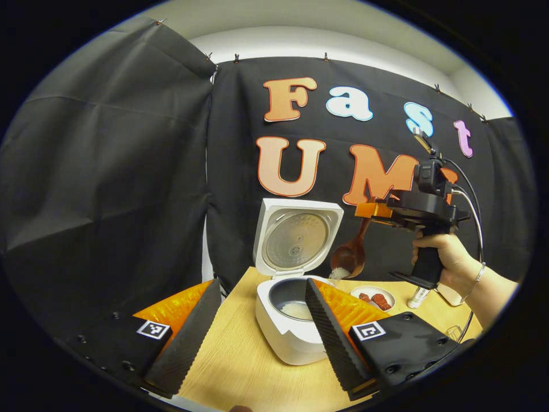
Estimate the camera's range to the white plate near 374,298.
I'd say 56.5 cm.
Along the viewing direction, how far away is the white rice cooker near 286,337?
I'd say 27.7 cm.
How far away does pixel 341,99 sit from the point where this was shot?
I'd estimate 74.8 cm.
please estimate depth for pixel 350,194
Somewhere near 79.8 cm.
What is the distance between the camera and pixel 310,234?
That's 48.9 cm.
From this vantage point, how far off is pixel 354,189?
The depth is 79.0 cm.
